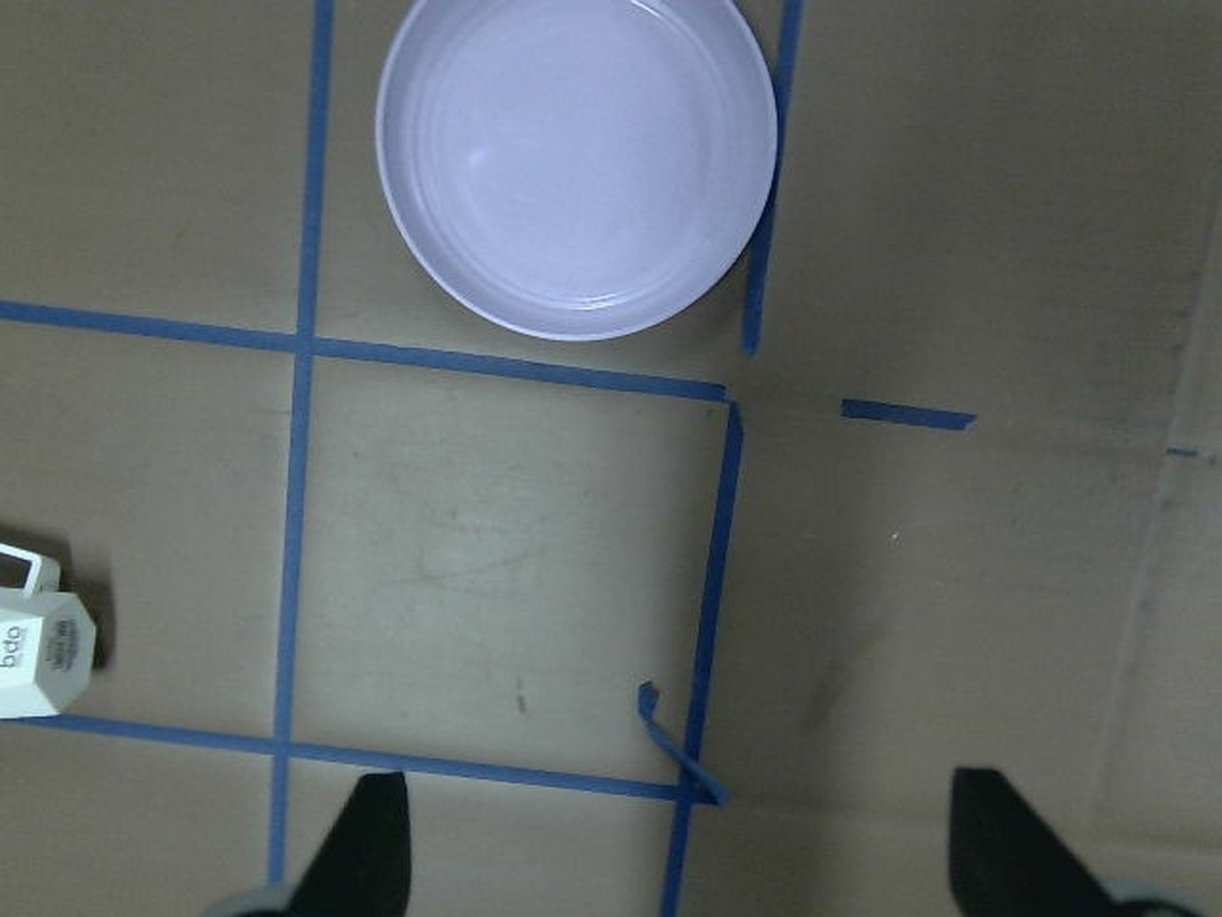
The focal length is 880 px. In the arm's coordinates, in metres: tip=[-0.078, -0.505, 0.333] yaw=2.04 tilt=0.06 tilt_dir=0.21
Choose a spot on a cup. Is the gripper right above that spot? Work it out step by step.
Cup: pixel (48, 631)
Going straight down, the gripper lands at: (647, 469)
Gap right in the picture ≈ -0.314 m
Gap up in the picture ≈ -0.076 m
Picture right, in the arm's axes = (cos(yaw), sin(yaw)) = (cos(2.04), sin(2.04)) = (-0.452, 0.892)
Picture up, in the arm's axes = (-sin(yaw), cos(yaw)) = (-0.892, -0.452)
Move = gap right · picture right + gap up · picture up = -0.314 · (-0.452, 0.892) + (-0.076) · (-0.892, -0.452) = (0.210, -0.246) m
New position = tip + move = (-0.078, -0.505) + (0.210, -0.246) = (0.132, -0.751) m
Distance to move = √(0.210² + (-0.246)²) = 0.323 m
Lined up (within 0.02 m)? 0.323 ≥ 0.02, so no
